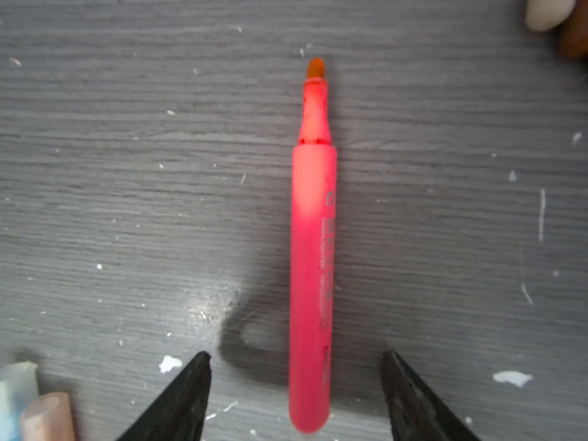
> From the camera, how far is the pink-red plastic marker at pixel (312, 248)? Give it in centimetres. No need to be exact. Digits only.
8
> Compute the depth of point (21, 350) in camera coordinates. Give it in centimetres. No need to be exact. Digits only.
12
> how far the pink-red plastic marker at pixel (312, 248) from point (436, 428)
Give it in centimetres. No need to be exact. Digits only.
5
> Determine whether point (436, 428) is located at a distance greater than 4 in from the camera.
No.
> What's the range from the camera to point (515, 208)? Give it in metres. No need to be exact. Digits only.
0.08
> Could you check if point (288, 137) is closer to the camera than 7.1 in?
Yes.
